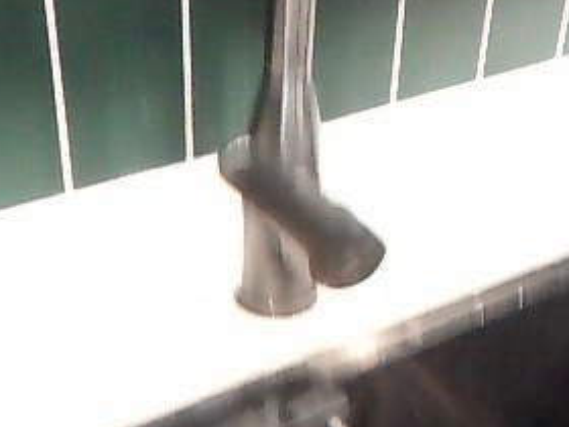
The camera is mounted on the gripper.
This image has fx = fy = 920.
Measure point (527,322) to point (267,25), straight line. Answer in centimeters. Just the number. 23.6
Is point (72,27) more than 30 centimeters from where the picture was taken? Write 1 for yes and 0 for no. 1
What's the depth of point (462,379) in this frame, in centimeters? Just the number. 53.6
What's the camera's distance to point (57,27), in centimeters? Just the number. 45.5
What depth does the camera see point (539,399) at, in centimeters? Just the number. 59.1
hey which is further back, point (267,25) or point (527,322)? point (527,322)
